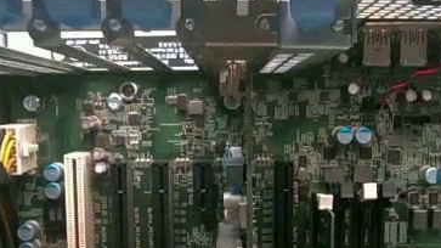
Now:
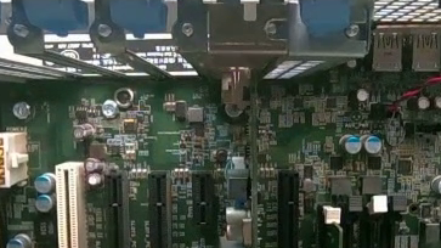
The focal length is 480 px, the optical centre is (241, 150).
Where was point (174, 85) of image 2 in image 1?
[175, 79]
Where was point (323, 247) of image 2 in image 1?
[317, 232]
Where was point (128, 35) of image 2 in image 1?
[135, 31]
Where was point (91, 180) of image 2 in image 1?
[97, 169]
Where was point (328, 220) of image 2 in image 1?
[321, 206]
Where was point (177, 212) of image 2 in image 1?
[179, 199]
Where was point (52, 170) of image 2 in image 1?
[61, 160]
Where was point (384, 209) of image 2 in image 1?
[374, 196]
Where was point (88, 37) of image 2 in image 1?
[99, 32]
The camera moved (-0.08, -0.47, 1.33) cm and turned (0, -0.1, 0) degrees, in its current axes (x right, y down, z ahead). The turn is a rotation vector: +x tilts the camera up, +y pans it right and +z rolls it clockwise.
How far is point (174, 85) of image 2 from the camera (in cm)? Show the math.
Same point in image 1: (175, 79)
Lens distortion: small
Without the rotation = (175, 79) rotated by (0, 0.1, 0) degrees = (176, 79)
Shift in y = 79 - 85 = -6 px, too small to triangulate
Depth: about 22.7 cm
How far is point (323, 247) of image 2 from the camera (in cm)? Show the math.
Same point in image 1: (317, 232)
Lens distortion: small
Without the rotation = (317, 232) rotated by (0, 0.1, 0) degrees = (318, 232)
Shift in y = 232 - 247 = -15 px
Pixels from centre = 232 - 150 = 82 px
Depth = (focal length * move down - pixels from centre * move ahead) / shift = (480 * (-0.47) - 82 * 1.33) / (-15) = (-225.6 - 109.06) / (-15) = -334.66 / (-15) = 22.3 cm
